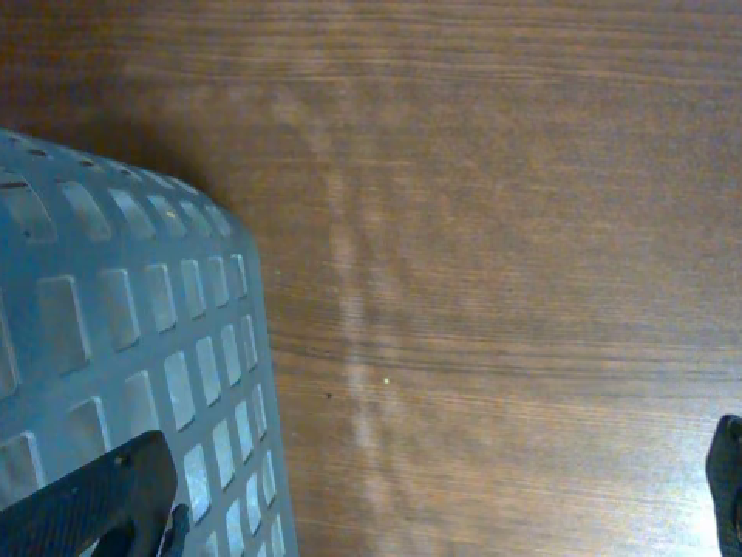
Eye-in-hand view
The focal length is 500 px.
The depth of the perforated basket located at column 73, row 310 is 14.2 cm.
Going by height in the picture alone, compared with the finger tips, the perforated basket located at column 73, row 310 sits higher.
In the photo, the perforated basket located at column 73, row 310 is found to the left of the gripper.
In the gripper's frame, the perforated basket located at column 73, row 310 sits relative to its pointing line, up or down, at 0.2 cm up.
